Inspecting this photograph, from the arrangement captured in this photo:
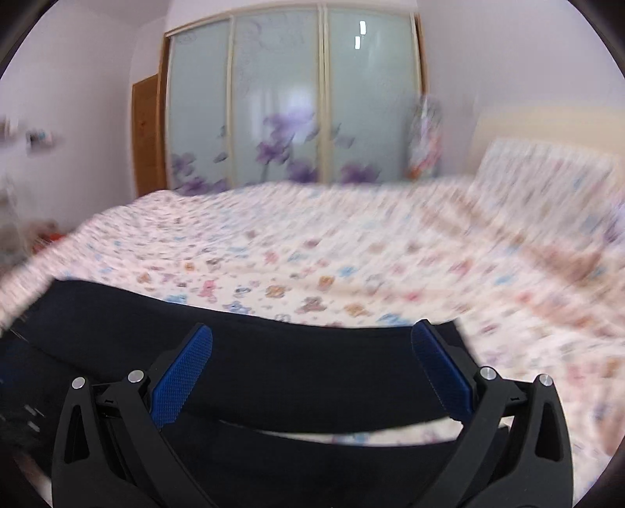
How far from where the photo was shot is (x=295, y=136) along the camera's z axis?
1.88 meters

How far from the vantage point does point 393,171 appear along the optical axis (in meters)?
1.95

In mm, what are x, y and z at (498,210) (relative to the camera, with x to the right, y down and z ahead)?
(598, -141, 595)

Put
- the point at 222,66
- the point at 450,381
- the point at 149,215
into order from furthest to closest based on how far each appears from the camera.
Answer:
the point at 222,66, the point at 149,215, the point at 450,381

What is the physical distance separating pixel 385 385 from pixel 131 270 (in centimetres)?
57.4

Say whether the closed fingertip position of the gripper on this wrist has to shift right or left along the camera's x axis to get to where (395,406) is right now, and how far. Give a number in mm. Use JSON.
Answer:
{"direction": "right", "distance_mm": 82}

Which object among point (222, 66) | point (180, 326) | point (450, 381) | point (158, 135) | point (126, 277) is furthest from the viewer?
point (158, 135)

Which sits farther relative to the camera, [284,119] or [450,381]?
[284,119]

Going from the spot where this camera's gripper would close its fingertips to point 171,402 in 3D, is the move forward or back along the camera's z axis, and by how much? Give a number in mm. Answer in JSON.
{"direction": "back", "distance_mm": 67}

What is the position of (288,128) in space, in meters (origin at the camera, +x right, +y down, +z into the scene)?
(-0.201, -1.073, 1.854)

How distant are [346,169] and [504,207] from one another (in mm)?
1524

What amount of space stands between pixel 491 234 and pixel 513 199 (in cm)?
19.5

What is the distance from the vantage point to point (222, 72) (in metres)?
1.62

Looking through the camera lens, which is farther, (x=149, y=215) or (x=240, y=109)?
(x=240, y=109)

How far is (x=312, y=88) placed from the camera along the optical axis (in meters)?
1.69

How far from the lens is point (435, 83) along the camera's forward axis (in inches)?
56.05

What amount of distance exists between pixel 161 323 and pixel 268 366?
18.1 cm

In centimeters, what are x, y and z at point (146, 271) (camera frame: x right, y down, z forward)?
(-37.7, 4.0, 45.5)

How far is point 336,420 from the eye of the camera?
18.6 centimetres

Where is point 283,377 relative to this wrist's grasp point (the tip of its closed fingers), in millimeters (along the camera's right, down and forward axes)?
(-32, 97, 108)

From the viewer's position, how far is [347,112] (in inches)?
69.64

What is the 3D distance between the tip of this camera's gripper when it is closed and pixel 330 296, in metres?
0.26

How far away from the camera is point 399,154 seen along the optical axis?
6.189 feet

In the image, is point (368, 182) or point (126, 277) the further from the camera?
point (368, 182)

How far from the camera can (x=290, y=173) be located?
6.617 ft

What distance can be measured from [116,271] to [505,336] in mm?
791

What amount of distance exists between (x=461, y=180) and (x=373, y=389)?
37.34 inches
